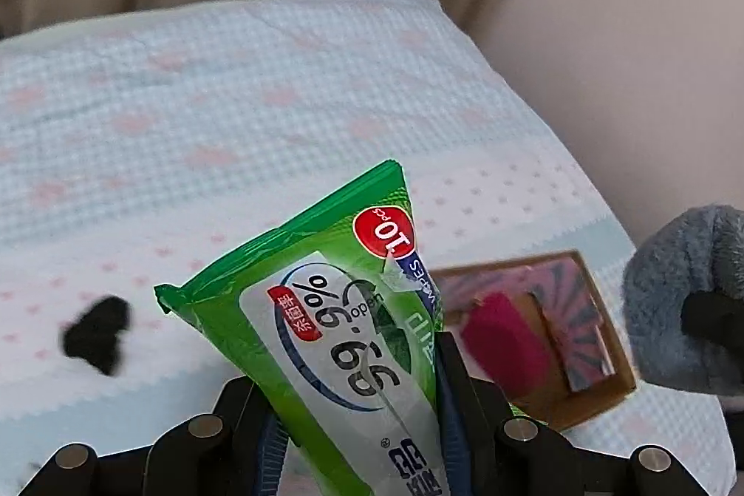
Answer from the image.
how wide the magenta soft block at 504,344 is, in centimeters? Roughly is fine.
That'd be about 7 cm.

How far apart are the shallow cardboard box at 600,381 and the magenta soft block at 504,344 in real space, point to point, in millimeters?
My estimate is 128 mm.

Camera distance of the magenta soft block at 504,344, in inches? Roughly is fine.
It's about 17 in away.

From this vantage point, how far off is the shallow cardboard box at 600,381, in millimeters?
Close to 438 mm.

